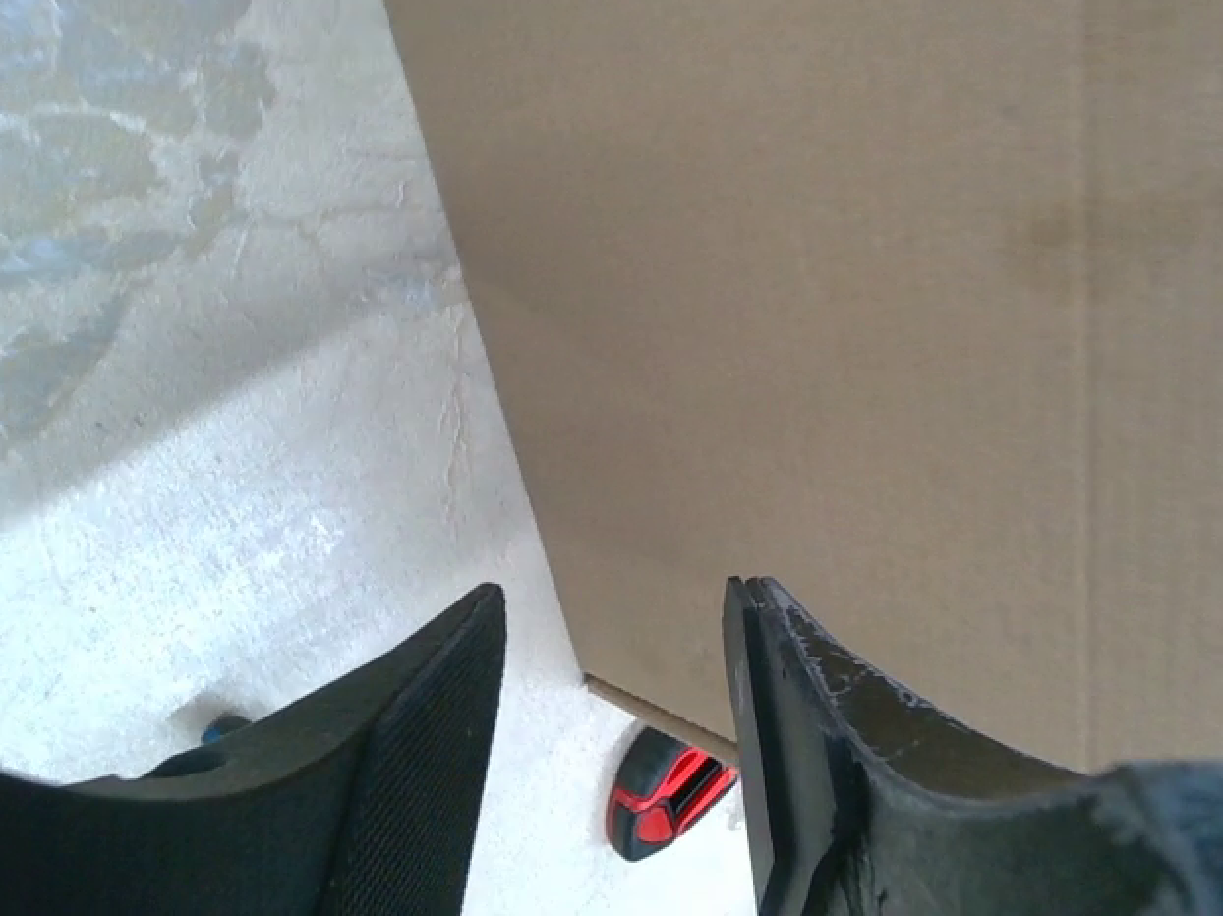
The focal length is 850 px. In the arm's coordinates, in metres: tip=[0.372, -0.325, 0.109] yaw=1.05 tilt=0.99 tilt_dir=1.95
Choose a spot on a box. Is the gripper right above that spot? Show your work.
Box: at (913, 236)
Where the gripper would land: (384, 509)
Error right in the picture ≈ 0.023 m
Error up in the picture ≈ 0.060 m
Picture right, in the arm's axes = (cos(yaw), sin(yaw)) = (cos(1.05), sin(1.05)) = (0.498, 0.867)
Picture up, in the arm's axes = (-sin(yaw), cos(yaw)) = (-0.867, 0.498)
Move = error right · picture right + error up · picture up = 0.023 · (0.498, 0.867) + 0.060 · (-0.867, 0.498) = (-0.041, 0.050) m
Goal = tip + move = (0.372, -0.325) + (-0.041, 0.050) = (0.331, -0.275) m
Length of the move = √((-0.041)² + 0.050²) = 0.065 m
Lined up (within 0.02 m)? 0.065 ≥ 0.02, so no
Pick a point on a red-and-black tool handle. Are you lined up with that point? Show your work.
Red-and-black tool handle: at (675, 779)
Where the gripper would land: (384, 509)
Error right in the picture ≈ 0.097 m
Error up in the picture ≈ -0.107 m
Picture right, in the arm's axes = (cos(yaw), sin(yaw)) = (cos(1.05), sin(1.05)) = (0.498, 0.867)
Picture up, in the arm's axes = (-sin(yaw), cos(yaw)) = (-0.867, 0.498)
Move = error right · picture right + error up · picture up = 0.097 · (0.498, 0.867) + (-0.107) · (-0.867, 0.498) = (0.141, 0.031) m
Goal = tip + move = (0.372, -0.325) + (0.141, 0.031) = (0.513, -0.294) m
Length of the move = √(0.141² + 0.031²) = 0.144 m
Lined up (within 0.02 m)? 0.144 ≥ 0.02, so no
